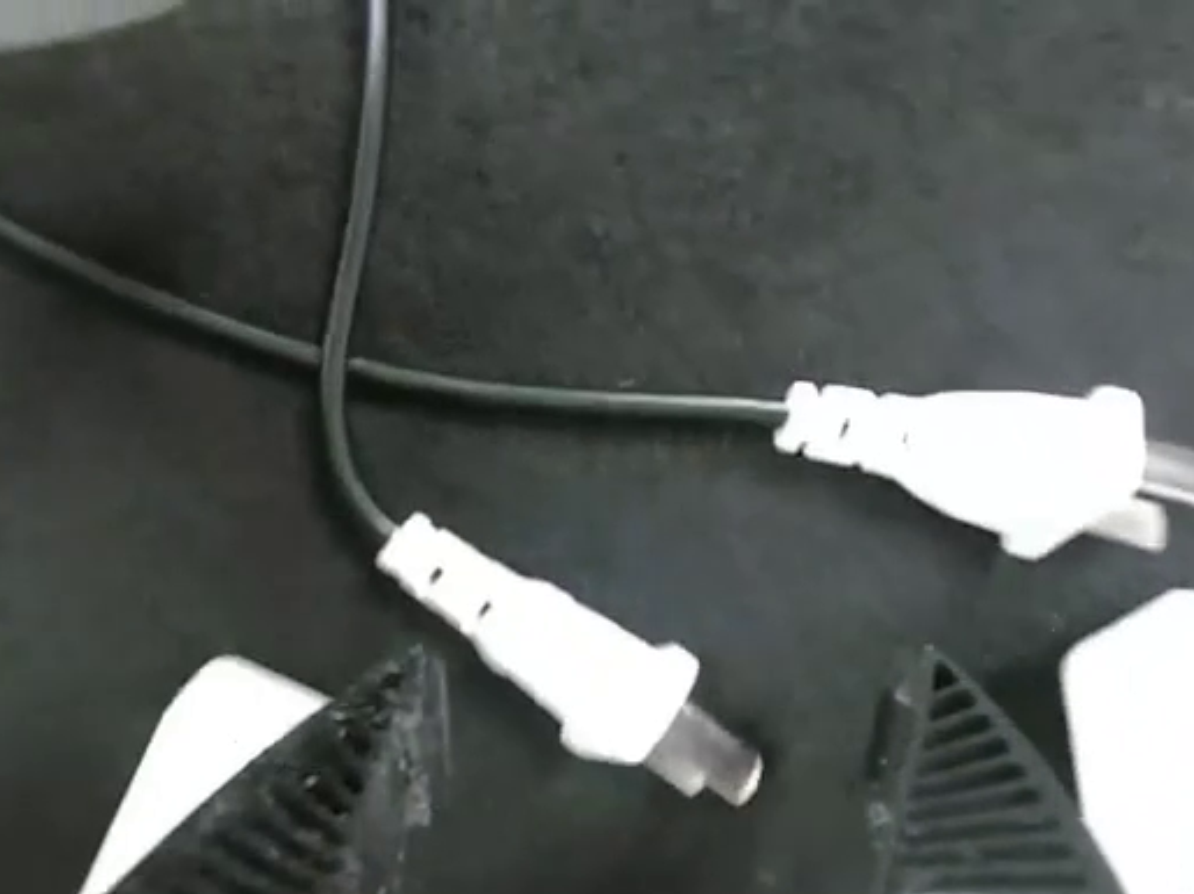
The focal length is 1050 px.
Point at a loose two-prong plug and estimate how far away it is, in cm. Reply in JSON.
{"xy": [558, 662], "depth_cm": 13.2}
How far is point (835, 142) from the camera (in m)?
0.135
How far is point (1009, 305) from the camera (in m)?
0.141
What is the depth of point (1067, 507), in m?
0.132
